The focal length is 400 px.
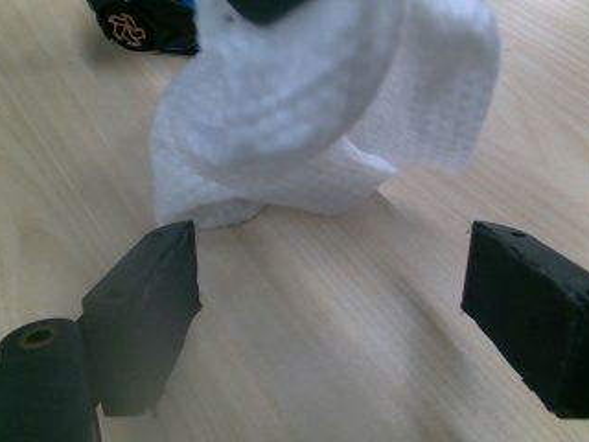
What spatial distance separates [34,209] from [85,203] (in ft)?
0.060

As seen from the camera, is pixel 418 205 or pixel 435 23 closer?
pixel 435 23

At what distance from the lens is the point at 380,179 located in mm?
126

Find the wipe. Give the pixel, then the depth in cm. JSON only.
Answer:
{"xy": [321, 111], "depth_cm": 9.2}

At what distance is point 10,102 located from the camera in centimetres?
17.2

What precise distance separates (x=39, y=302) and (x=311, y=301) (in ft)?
0.277

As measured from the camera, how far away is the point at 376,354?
0.114 metres

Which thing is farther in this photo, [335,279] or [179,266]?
[335,279]

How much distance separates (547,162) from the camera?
14.9 centimetres

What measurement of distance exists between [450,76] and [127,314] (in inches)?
3.33

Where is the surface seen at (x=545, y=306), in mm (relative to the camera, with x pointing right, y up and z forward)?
(41, -14, 64)

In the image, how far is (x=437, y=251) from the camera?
131 millimetres

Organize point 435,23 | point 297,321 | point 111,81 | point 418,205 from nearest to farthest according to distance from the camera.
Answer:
1. point 435,23
2. point 297,321
3. point 418,205
4. point 111,81

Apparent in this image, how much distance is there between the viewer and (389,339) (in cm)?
11.6

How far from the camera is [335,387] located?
0.361ft

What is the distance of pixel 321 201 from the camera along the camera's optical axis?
12.7 centimetres

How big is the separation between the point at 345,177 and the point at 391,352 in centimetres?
5.3

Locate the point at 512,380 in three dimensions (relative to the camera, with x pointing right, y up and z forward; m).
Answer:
(0.060, -0.044, 0.110)
